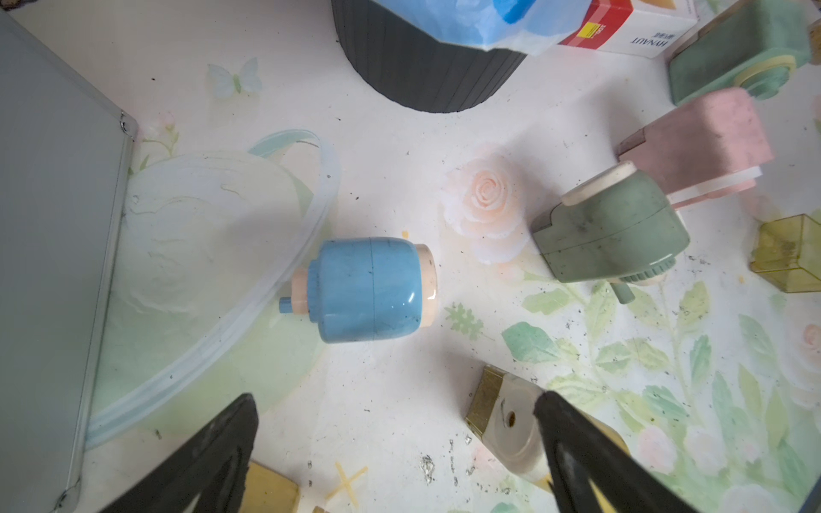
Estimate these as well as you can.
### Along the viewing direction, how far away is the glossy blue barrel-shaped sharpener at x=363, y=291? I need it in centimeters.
15.0 centimeters

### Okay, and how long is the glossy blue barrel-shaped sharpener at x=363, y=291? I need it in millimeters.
80 millimeters

